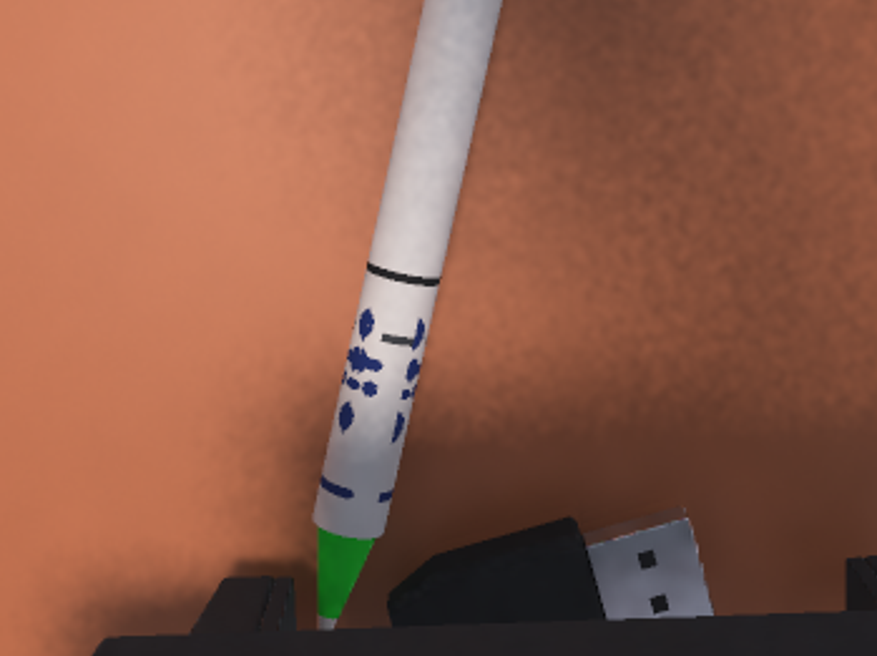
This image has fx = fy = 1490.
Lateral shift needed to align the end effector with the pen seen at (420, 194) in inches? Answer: 0.6 in left
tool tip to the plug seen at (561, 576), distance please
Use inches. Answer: ~0.2 in
